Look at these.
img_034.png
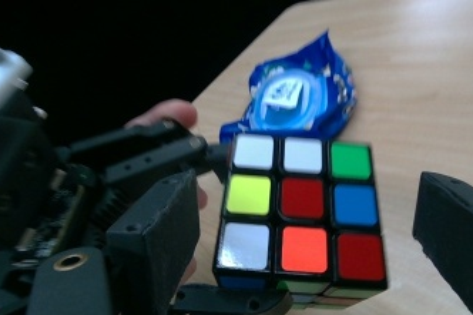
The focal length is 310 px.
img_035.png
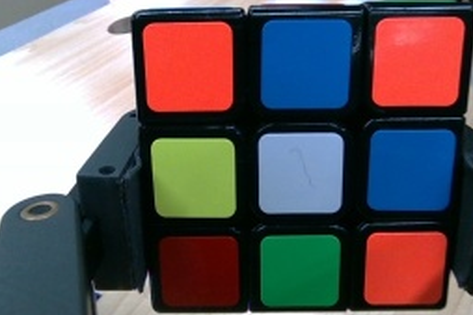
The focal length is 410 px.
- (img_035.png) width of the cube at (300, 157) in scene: 60 mm
